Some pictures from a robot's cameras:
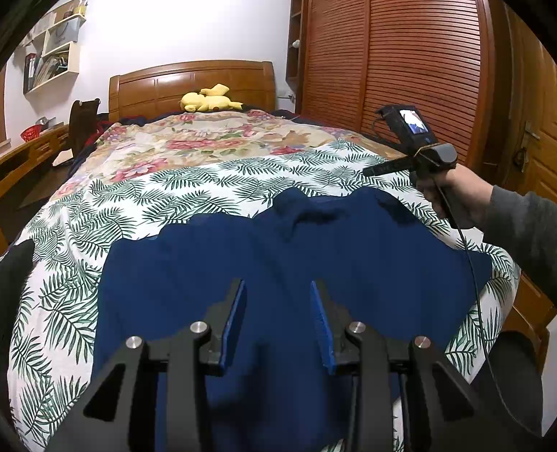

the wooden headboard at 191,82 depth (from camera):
1435 millimetres
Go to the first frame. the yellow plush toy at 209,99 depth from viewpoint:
1439 millimetres
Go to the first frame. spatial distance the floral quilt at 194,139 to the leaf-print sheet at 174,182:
594 millimetres
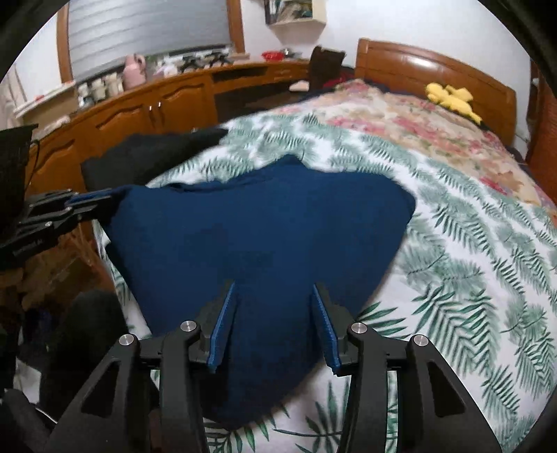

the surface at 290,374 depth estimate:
107 millimetres
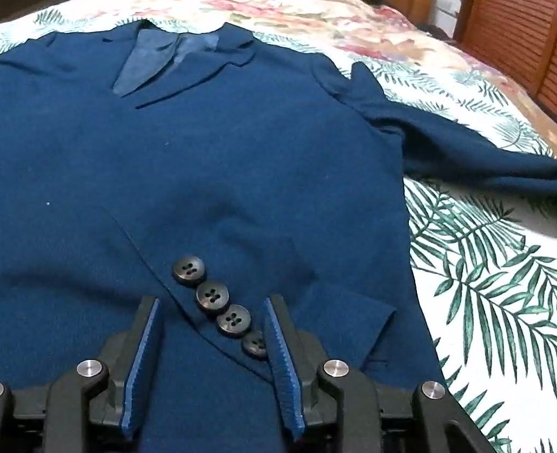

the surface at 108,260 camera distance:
118 millimetres
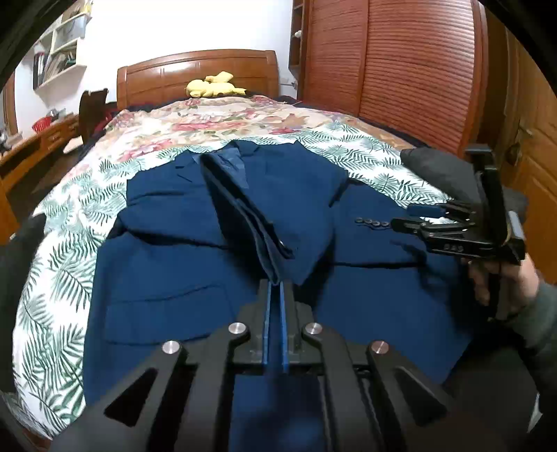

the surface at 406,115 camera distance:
765 millimetres
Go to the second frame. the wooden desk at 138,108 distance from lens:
783 millimetres
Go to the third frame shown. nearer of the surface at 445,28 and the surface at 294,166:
the surface at 294,166
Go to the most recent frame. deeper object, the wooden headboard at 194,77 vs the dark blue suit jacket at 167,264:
the wooden headboard
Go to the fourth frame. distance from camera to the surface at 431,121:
646 millimetres
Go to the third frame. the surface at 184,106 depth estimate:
245 millimetres
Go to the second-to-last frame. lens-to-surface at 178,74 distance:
295 millimetres
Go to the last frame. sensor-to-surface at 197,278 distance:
199 millimetres
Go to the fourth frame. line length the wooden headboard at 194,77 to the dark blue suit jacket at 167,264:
1844 millimetres
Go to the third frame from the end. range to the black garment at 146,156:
389 millimetres
